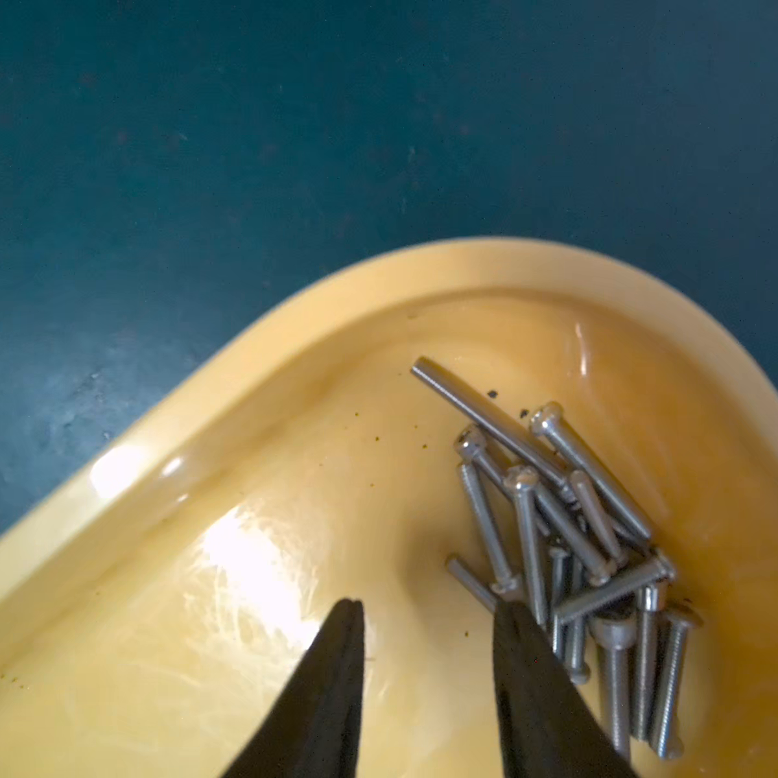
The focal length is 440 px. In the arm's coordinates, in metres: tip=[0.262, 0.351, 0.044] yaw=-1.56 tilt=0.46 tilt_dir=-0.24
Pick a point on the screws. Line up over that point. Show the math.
Screws: at (585, 550)
Where the gripper would land: (406, 568)
Gap right in the image ≈ 0.048 m
Gap up in the image ≈ 0.007 m
Image right, in the arm's axes = (cos(yaw), sin(yaw)) = (cos(-1.56), sin(-1.56)) = (0.011, -1.000)
Image up, in the arm's axes = (-sin(yaw), cos(yaw)) = (1.000, 0.011)
Move = gap right · image right + gap up · image up = 0.048 · (0.011, -1.000) + 0.007 · (1.000, 0.011) = (0.008, -0.048) m
Target = tip + move = (0.262, 0.351) + (0.008, -0.048) = (0.270, 0.303) m
Distance to move = √(0.008² + (-0.048)²) = 0.049 m
Lined up already (within 0.02 m)? 0.049 ≥ 0.02, so no
